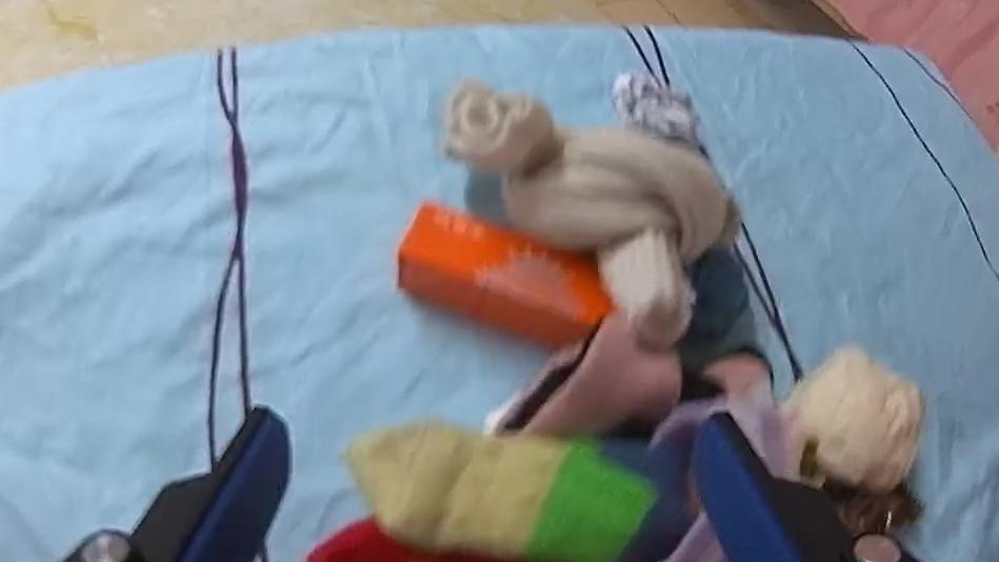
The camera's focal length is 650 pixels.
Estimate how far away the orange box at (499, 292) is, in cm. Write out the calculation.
Physical size ~ 3.2 cm
Opposite edges: (489, 324), (520, 235)
Size in pixels = sqrt((520 - 489)**2 + (324 - 235)**2) = 94 px
Distance from the camera = focal length * physical size / size in pixels = 650 * 3.2 / 94 = 22.1 cm
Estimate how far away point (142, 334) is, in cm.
20.4
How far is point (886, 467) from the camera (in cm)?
17.8
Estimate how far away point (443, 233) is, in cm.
21.6
